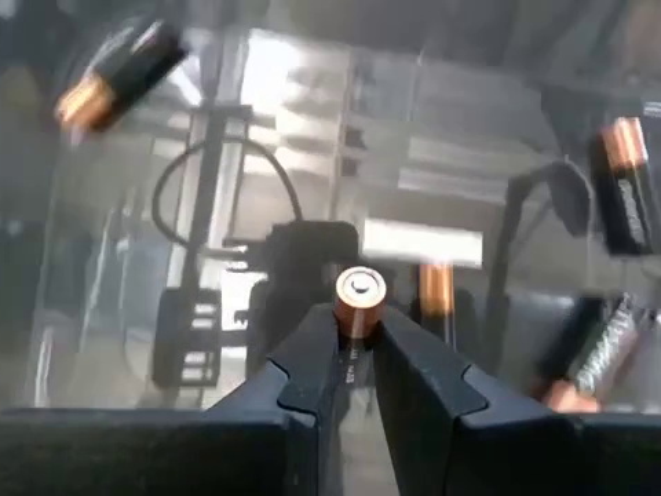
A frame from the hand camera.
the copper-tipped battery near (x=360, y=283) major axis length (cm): 1.6
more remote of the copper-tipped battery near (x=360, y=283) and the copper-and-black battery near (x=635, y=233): copper-and-black battery
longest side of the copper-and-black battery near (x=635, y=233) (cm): 4.1
